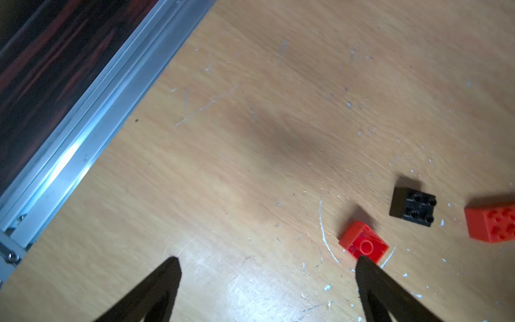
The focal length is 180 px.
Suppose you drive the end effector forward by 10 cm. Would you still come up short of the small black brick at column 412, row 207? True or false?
False.
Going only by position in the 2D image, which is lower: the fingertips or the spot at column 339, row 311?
The spot at column 339, row 311.
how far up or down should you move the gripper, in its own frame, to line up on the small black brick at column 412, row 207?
Down by 3.5 cm.
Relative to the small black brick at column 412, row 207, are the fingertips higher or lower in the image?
Lower.
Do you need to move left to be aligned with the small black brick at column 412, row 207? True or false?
False.
